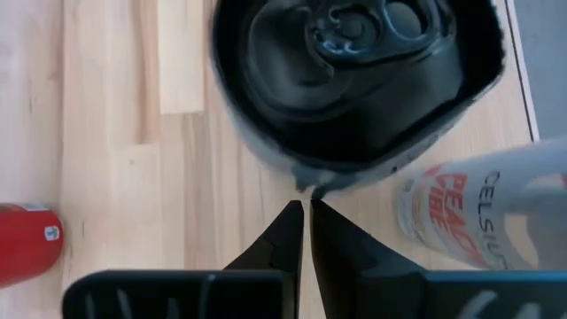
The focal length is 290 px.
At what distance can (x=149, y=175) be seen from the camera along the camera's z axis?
25.7cm

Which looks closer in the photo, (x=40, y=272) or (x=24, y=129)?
(x=40, y=272)

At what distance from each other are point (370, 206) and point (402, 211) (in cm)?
2.1

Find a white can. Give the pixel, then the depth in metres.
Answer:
(478,213), 0.108 metres

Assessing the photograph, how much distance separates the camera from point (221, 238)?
24.8 cm

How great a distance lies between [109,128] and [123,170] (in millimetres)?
42

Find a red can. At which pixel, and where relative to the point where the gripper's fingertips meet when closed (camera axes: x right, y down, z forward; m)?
(27, 244), offset (-0.200, 0.043, 0.104)

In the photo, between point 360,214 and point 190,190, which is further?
point 190,190

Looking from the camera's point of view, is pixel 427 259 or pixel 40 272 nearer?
pixel 427 259

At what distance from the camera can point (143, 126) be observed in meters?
0.263

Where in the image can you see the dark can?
(354, 81)

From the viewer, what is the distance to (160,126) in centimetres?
26.2

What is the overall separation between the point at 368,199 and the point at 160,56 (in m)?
0.227

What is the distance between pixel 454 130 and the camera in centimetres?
20.6

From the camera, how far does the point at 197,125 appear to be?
0.261 meters

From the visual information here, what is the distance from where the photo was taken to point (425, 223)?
154 millimetres

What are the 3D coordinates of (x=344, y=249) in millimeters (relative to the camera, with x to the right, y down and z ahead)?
(15, 21, 67)

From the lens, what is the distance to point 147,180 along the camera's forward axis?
257 millimetres

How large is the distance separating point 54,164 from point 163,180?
0.104m

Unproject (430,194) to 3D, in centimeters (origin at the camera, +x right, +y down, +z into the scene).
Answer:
(7.9, 1.8, 15.2)
